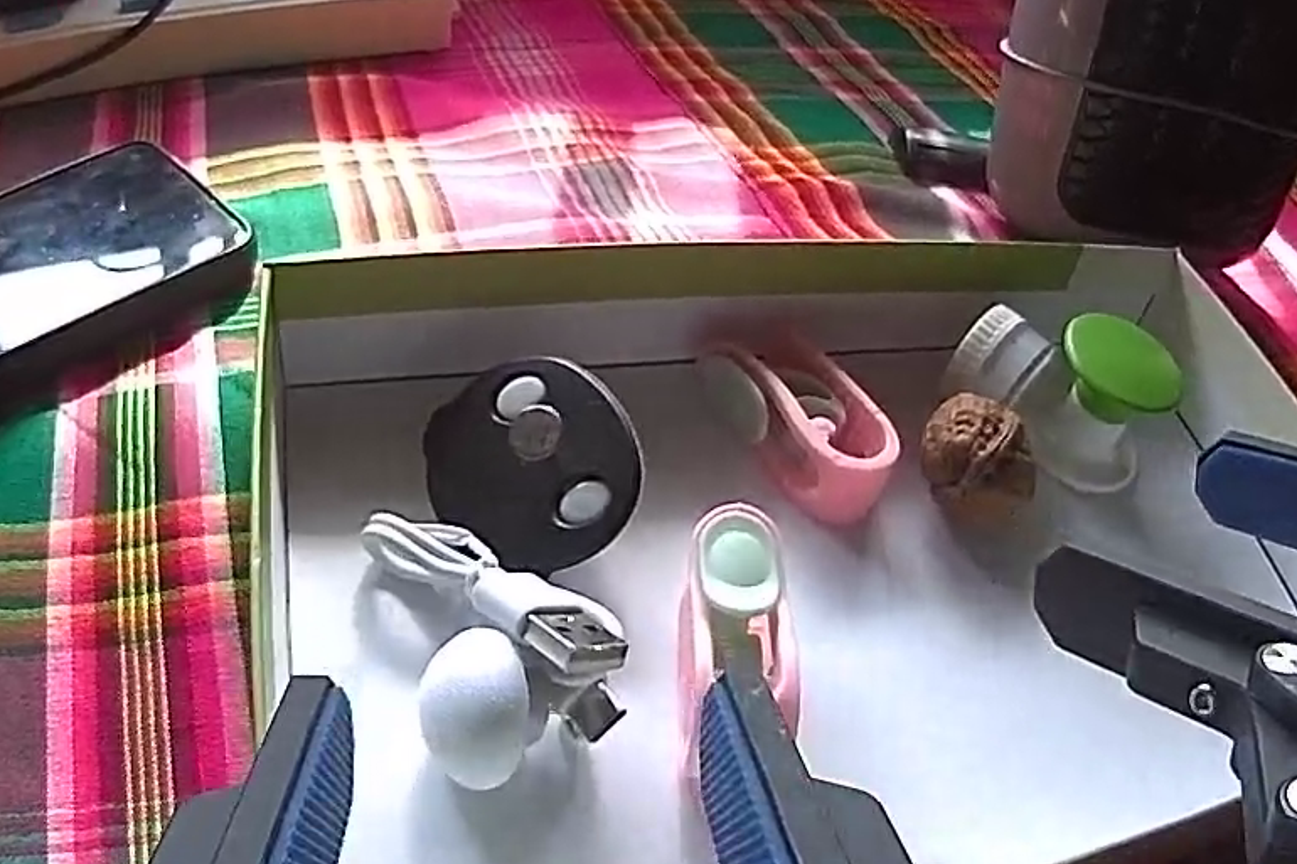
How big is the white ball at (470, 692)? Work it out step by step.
Actual size ≈ 2.5 cm
Edges: (455, 635), (495, 786)
Size in the image = sqrt((495 - 455)^2 + (786 - 635)^2) = 156 px
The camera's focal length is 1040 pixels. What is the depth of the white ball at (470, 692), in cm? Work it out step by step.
Distance from the camera = focal length * actual size / size in the image = 1040 * 2.5 / 156 = 16.7 cm
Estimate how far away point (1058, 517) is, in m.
0.220
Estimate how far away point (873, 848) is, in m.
0.085
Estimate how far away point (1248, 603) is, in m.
0.117
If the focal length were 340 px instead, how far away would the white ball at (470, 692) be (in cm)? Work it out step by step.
Distance from the camera = focal length * actual size / size in the image = 340 * 2.5 / 156 = 5.4 cm
